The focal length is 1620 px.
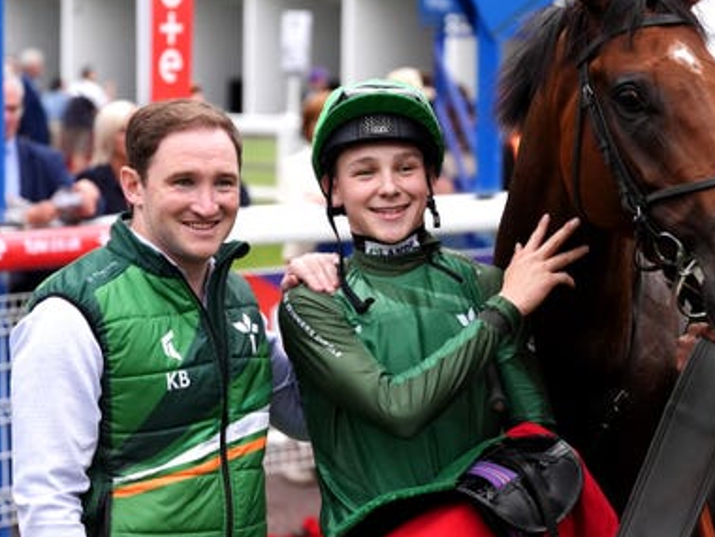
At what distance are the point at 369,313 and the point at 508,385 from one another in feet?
1.00

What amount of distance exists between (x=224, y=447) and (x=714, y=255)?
2.94 ft

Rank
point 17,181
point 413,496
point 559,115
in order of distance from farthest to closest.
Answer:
point 17,181 > point 559,115 > point 413,496

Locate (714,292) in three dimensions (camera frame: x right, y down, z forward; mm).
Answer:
(600, 41, 2707)

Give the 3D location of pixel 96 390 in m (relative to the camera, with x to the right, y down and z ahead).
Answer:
(-0.42, 0.20, 2.64)

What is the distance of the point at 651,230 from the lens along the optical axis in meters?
2.91

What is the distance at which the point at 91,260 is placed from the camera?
108 inches

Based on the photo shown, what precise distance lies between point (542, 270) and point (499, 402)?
0.85 feet

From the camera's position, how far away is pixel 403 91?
2867mm

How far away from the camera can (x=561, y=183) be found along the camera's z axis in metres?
3.32

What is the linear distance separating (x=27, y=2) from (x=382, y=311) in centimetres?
3230

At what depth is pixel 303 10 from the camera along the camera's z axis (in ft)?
103

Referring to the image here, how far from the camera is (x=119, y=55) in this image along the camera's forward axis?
105 ft

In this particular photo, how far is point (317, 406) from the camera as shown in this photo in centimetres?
292

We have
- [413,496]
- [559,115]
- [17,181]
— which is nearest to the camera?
[413,496]

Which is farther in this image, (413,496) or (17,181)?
(17,181)

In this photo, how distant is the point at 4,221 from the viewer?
5932 millimetres

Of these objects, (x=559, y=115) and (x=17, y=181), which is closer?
(x=559, y=115)

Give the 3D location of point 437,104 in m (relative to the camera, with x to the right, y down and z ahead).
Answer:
(0.66, -1.34, 13.32)

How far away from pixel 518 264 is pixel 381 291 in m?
0.28

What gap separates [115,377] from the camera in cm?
266

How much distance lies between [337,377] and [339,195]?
1.21ft

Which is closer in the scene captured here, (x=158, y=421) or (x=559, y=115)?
(x=158, y=421)
